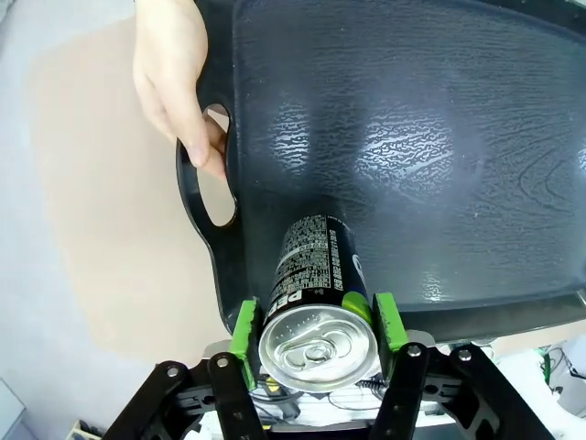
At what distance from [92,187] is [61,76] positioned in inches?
7.42

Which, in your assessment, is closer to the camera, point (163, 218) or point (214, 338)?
point (163, 218)

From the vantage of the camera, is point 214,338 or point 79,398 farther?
point 79,398

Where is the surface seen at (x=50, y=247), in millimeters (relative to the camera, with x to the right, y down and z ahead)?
(-461, 21, 495)

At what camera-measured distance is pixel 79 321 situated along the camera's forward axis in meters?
0.56

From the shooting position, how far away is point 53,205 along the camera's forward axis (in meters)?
0.46

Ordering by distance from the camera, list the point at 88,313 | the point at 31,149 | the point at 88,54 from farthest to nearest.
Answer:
the point at 88,313
the point at 31,149
the point at 88,54

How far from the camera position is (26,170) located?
0.44 m

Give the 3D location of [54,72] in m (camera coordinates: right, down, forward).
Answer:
(-0.381, -0.254, 0.370)

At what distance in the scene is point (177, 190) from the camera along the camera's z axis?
1.446ft

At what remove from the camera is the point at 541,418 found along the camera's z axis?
50.9 cm

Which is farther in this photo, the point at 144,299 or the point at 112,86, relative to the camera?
the point at 144,299

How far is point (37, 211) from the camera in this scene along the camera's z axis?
1.531 ft

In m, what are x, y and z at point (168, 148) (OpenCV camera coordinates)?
(-0.179, -0.119, 0.417)

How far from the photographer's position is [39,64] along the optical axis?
362mm

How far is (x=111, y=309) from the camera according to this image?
0.54 m

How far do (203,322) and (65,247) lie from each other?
291mm

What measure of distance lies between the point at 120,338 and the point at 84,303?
10.0cm

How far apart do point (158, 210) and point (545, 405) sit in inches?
34.65

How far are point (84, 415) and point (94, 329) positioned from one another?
430 millimetres

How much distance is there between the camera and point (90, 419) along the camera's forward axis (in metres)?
0.73

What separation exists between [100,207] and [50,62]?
25.8 centimetres

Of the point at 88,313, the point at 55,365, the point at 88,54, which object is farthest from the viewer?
the point at 55,365
